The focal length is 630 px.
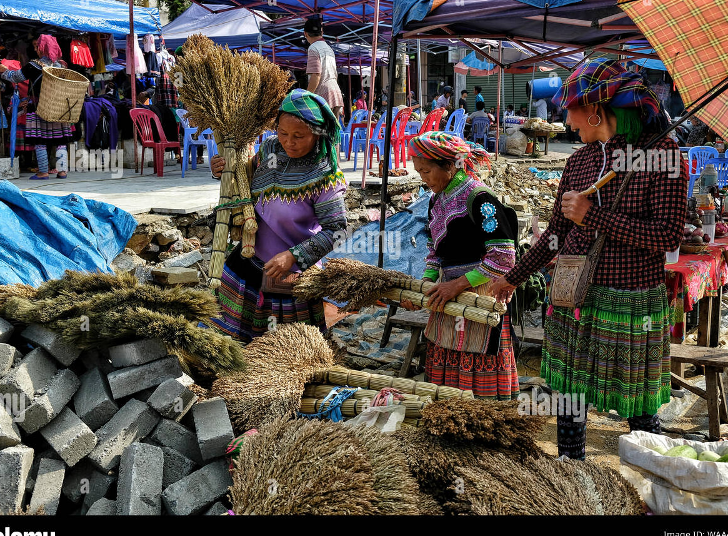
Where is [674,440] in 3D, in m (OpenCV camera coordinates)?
(0.97, 0.54, 1.98)

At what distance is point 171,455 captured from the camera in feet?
7.38

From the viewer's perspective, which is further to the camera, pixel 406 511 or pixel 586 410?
pixel 586 410

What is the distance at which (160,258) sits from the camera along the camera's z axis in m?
5.77

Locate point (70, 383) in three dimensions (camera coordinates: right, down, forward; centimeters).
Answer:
(-112, 44, 242)

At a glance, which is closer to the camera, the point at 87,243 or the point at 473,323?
the point at 473,323

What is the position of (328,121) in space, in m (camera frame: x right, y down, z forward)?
(-0.17, -0.70, 3.06)

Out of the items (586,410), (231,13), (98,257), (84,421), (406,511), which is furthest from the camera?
(231,13)

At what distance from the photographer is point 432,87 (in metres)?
27.0

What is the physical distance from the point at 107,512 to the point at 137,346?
1.92 feet

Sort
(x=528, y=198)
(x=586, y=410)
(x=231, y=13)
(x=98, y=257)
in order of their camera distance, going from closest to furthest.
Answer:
(x=586, y=410) → (x=98, y=257) → (x=528, y=198) → (x=231, y=13)

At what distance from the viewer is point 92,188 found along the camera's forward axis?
7.16 m

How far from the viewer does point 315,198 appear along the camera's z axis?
10.3 ft

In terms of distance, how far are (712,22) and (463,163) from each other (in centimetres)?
115

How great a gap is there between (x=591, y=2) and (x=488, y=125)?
502 inches

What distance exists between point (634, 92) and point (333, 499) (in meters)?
1.91

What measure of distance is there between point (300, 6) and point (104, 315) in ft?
32.3

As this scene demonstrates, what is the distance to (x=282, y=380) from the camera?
2.40 m

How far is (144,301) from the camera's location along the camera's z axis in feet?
8.15

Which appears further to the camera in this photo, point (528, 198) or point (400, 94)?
point (400, 94)

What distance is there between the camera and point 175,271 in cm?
441

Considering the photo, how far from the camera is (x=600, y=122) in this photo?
2607 mm

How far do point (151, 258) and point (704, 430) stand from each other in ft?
15.1
